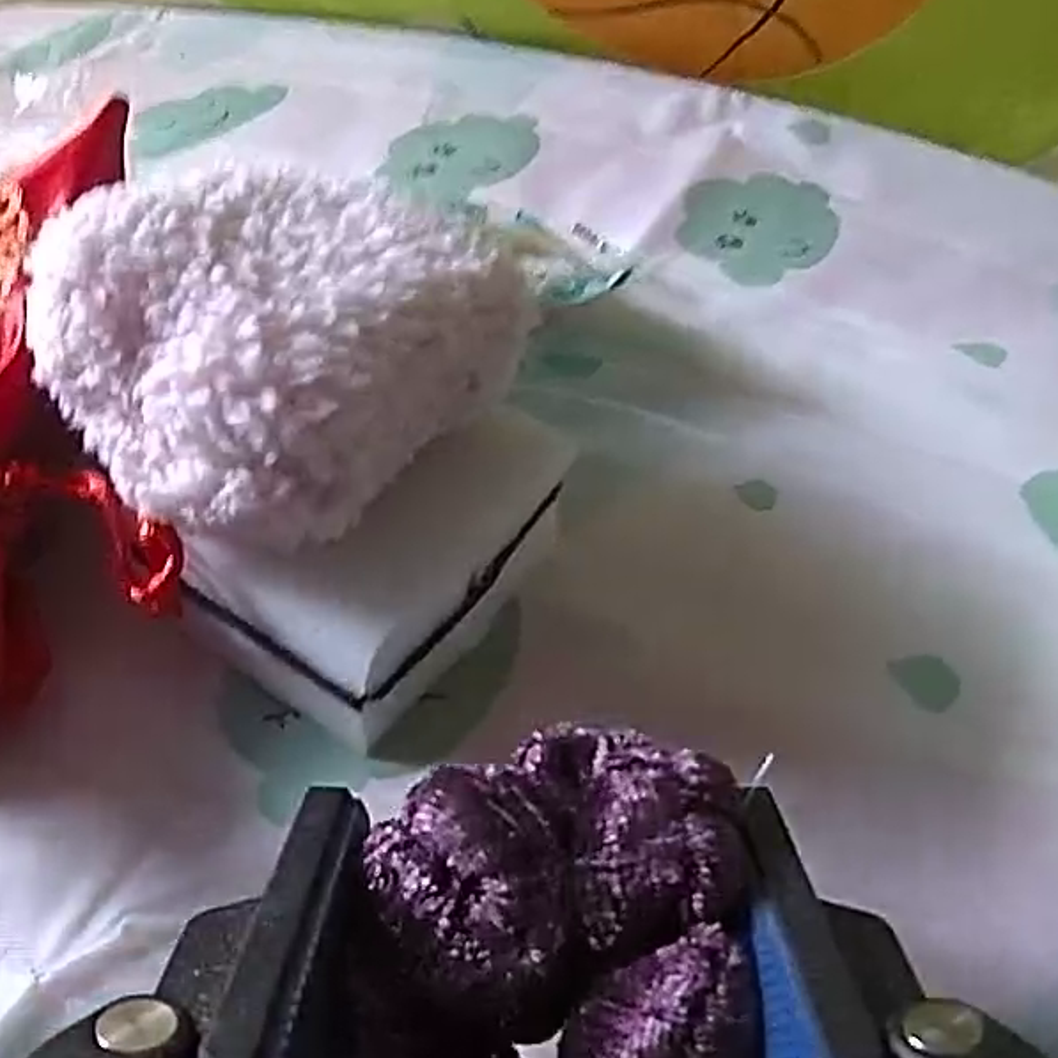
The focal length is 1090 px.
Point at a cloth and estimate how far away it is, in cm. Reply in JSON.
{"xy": [256, 346], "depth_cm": 13.3}
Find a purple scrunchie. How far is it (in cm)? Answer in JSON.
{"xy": [562, 888], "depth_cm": 10.0}
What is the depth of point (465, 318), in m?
0.15
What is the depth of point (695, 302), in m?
0.26
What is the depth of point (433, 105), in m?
0.34
